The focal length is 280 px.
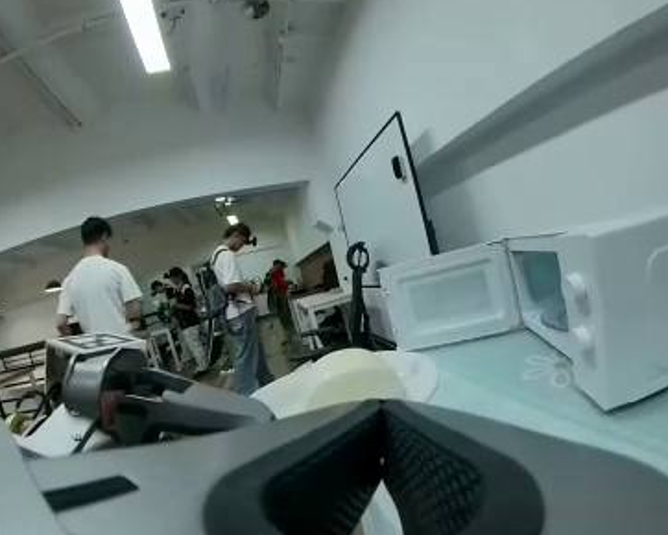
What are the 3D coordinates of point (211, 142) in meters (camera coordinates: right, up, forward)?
(-1.479, 1.440, 3.063)

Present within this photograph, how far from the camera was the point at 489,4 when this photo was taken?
2.309ft

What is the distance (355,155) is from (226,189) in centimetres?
163.8

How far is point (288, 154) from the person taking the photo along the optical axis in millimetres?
3230

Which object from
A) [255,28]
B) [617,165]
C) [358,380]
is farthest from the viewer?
[255,28]

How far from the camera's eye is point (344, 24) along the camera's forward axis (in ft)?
6.175

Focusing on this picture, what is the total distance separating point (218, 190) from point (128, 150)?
124.9cm

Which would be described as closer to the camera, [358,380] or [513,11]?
[358,380]

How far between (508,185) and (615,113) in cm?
54.2

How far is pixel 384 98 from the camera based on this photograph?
5.260 feet

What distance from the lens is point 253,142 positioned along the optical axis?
3163 mm

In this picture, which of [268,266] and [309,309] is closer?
[309,309]

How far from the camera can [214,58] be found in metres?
2.358

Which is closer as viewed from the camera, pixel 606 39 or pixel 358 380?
pixel 358 380

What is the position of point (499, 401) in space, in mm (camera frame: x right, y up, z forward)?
(278, -237, 406)

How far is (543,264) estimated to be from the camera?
61.1 cm

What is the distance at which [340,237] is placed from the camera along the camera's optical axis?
304.8 cm

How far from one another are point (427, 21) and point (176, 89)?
9.865ft

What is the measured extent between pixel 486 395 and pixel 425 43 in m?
1.538

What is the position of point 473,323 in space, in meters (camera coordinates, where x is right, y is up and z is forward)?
(0.376, -0.159, 0.696)

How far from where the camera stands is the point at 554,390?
36.4cm

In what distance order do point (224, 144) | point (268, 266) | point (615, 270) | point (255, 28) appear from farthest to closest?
1. point (268, 266)
2. point (224, 144)
3. point (255, 28)
4. point (615, 270)

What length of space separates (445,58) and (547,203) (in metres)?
0.811
